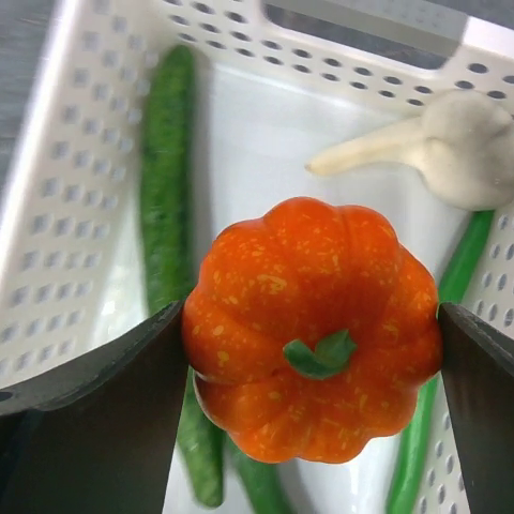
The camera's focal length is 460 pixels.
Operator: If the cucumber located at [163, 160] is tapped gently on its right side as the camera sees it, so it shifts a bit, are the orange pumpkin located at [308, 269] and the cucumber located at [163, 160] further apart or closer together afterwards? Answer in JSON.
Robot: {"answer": "further apart"}
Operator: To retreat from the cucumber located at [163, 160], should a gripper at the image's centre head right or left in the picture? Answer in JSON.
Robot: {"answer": "right"}
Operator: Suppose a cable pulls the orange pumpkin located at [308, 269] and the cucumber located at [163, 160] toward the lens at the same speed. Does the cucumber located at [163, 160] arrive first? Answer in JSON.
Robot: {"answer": "no"}
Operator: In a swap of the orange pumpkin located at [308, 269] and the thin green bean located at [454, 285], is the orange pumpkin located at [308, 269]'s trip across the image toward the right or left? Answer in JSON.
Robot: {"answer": "right"}
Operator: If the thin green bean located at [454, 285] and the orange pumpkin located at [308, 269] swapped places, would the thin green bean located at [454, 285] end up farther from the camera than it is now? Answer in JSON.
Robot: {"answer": "no"}
